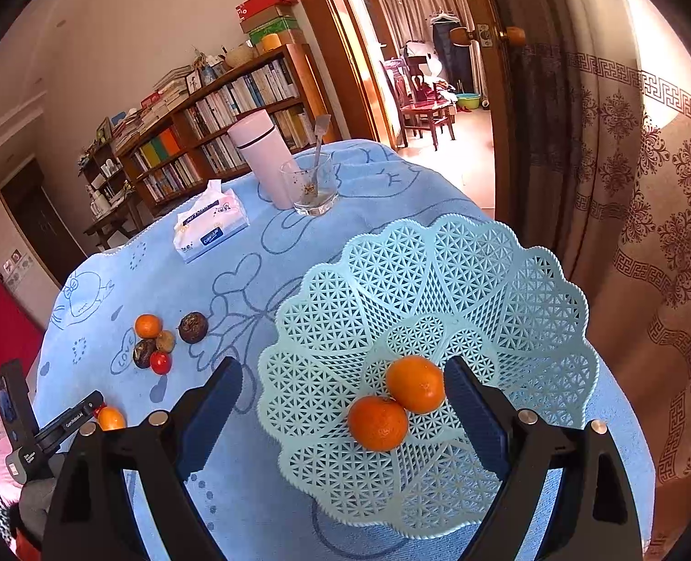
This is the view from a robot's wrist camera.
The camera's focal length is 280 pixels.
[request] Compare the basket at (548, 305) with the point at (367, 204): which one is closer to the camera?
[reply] The basket at (548, 305).
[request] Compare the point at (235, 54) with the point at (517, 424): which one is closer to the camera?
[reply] The point at (517, 424).
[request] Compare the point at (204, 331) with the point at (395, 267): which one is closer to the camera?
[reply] The point at (395, 267).
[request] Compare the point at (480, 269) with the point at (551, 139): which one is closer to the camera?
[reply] The point at (480, 269).
